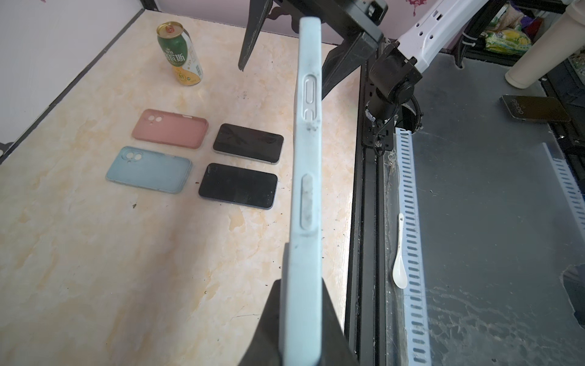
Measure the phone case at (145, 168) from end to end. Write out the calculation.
Physical size ≈ 15.5 cm
Edges: (112, 162), (186, 177)
Apparent size = sqrt((186 - 112)^2 + (177 - 162)^2) = 76 px
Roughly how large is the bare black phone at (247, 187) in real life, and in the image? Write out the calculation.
Physical size ≈ 14.7 cm
Edges: (202, 179), (275, 192)
Apparent size = sqrt((275 - 202)^2 + (192 - 179)^2) = 74 px
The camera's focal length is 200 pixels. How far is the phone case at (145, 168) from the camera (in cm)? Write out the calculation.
Distance = focal length * physical size / apparent size = 200 * 15.5 / 76 = 40.8 cm
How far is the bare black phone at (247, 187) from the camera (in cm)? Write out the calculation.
Distance = focal length * physical size / apparent size = 200 * 14.7 / 74 = 39.7 cm
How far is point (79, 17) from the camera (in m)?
0.540
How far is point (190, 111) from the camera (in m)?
0.491
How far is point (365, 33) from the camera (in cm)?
17.5
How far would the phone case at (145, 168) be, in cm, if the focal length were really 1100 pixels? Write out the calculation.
Distance = focal length * physical size / apparent size = 1100 * 15.5 / 76 = 224.3 cm
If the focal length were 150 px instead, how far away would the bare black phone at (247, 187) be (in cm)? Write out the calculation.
Distance = focal length * physical size / apparent size = 150 * 14.7 / 74 = 29.8 cm
